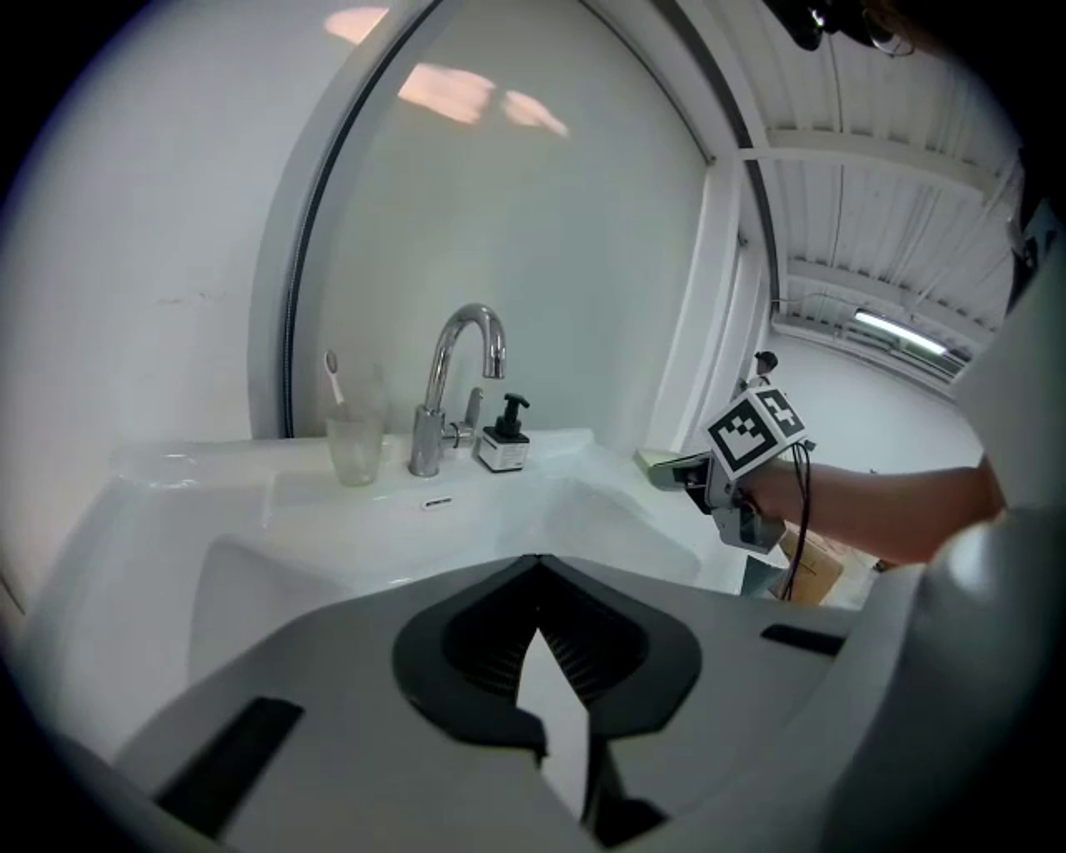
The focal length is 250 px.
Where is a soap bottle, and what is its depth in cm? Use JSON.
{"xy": [502, 445], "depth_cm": 42.8}
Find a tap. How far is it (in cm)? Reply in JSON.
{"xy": [430, 433], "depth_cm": 35.9}
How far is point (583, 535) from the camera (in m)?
0.47
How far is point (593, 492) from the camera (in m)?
0.50
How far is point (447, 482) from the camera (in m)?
0.38
